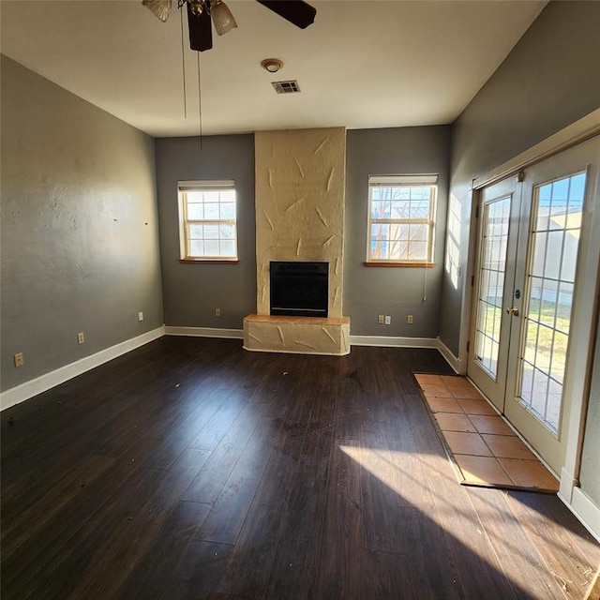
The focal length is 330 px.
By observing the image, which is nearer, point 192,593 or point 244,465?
point 192,593

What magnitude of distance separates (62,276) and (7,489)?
2.08 m

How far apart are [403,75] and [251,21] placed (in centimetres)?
143

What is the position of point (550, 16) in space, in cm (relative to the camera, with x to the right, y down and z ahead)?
(152, -172, 202)

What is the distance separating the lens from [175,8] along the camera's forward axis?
6.96 ft

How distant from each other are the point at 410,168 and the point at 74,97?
3.81 metres

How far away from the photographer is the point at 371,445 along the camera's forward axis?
2.29 m

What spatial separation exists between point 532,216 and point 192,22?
2417mm

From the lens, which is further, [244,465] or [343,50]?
[343,50]

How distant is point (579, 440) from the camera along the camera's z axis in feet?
5.58

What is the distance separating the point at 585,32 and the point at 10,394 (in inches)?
180

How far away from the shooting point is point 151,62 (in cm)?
273

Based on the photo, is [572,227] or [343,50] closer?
[572,227]

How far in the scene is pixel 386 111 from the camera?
3742mm

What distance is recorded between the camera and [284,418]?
2652mm

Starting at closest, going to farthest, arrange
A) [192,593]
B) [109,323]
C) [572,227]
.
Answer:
1. [192,593]
2. [572,227]
3. [109,323]

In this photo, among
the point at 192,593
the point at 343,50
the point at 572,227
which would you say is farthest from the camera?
the point at 343,50

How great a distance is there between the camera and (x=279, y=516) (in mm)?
1674

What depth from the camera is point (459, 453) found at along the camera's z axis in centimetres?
222

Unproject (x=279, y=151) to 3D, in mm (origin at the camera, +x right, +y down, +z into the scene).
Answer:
(-266, -1962, 4398)

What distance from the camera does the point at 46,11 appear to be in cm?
215

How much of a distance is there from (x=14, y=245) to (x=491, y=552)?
3.85m

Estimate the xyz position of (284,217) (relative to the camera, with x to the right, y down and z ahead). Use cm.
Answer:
(-21, -111, 451)
